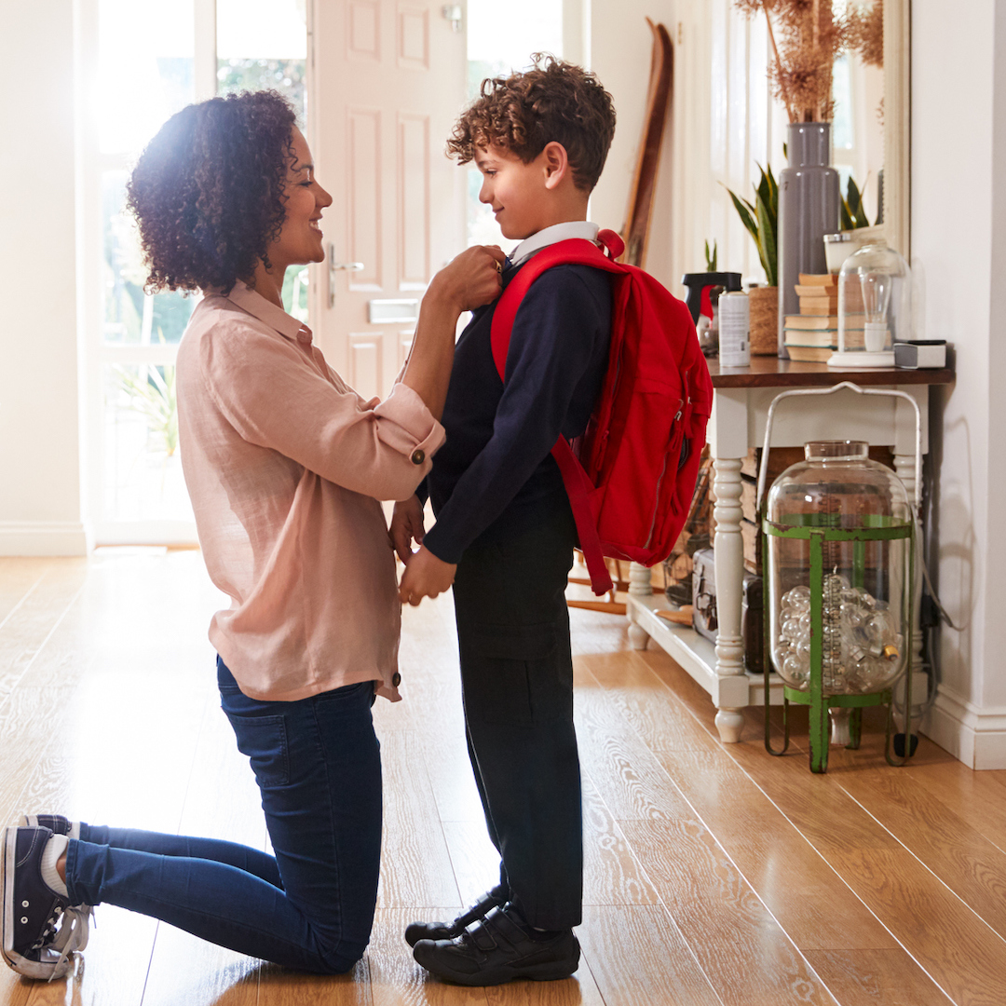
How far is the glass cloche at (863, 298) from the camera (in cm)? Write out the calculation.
Edge pixels: (880, 243), (866, 367)
Physical size ≈ 27.4 cm
Size in pixels = sqrt((880 - 866)^2 + (367 - 243)^2) = 125 px
Focal length ≈ 1360 px
Depth = focal length * physical size / size in pixels = 1360 * 27.4 / 125 = 298.1 cm
